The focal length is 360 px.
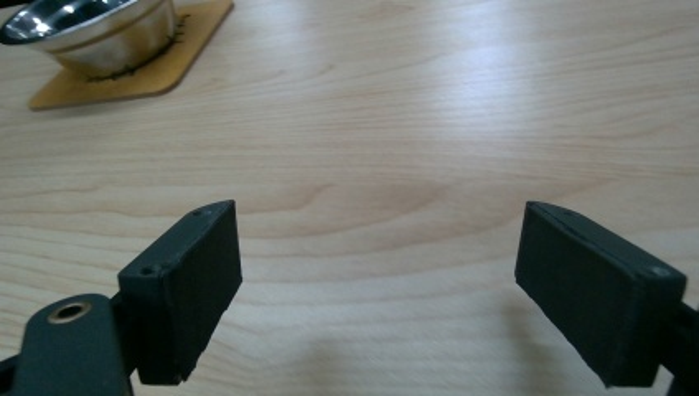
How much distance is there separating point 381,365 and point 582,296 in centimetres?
6.2

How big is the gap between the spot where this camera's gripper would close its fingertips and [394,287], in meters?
0.029

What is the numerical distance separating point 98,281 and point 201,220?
0.111m

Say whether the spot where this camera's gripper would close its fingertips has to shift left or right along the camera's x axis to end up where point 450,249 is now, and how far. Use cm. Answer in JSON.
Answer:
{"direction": "right", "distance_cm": 2.8}

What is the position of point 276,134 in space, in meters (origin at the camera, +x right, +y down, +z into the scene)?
(-0.039, -0.034, 0.192)

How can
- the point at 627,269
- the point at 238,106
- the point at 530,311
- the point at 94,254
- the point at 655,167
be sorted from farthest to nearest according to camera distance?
the point at 238,106 → the point at 94,254 → the point at 655,167 → the point at 530,311 → the point at 627,269

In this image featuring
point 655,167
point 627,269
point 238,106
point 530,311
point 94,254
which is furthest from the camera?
point 238,106

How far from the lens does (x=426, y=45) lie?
21.3 cm

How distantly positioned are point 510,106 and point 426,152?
0.047m

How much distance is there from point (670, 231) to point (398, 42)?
169 mm

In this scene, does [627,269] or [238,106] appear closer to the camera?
[627,269]

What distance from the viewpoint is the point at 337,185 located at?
16.0 cm

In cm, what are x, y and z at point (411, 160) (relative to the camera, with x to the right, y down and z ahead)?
(2.8, -1.6, 15.9)

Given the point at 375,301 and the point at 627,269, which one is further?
the point at 375,301

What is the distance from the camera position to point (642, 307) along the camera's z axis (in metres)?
0.060

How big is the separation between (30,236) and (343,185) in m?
0.169

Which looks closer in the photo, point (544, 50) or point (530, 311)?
point (530, 311)

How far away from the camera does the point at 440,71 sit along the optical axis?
19.4 centimetres

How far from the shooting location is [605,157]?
138 mm

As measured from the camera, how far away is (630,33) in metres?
0.178

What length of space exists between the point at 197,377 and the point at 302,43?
0.693ft

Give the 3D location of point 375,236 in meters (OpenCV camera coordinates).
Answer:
(0.010, 0.015, 0.139)

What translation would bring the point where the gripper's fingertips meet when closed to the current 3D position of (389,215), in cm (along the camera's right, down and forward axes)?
(0.8, 0.1, 3.2)

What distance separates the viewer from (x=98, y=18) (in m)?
0.224

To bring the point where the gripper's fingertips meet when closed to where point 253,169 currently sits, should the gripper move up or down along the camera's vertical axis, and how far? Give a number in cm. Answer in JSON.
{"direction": "up", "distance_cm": 2.1}

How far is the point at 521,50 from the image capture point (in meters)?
0.190

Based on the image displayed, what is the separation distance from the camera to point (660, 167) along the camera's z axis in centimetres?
13.0
